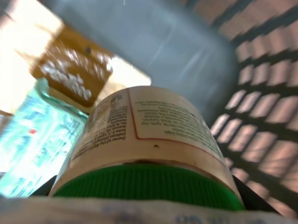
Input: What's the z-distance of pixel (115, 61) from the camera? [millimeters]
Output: About 236 millimeters.
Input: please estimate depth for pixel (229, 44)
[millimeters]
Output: About 241 millimeters.
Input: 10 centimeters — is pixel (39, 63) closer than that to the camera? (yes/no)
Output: No.
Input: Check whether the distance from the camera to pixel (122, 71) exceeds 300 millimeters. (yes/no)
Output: No.
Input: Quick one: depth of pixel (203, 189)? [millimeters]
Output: About 66 millimeters.
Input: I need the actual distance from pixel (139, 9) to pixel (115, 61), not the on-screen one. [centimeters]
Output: About 7 centimeters.
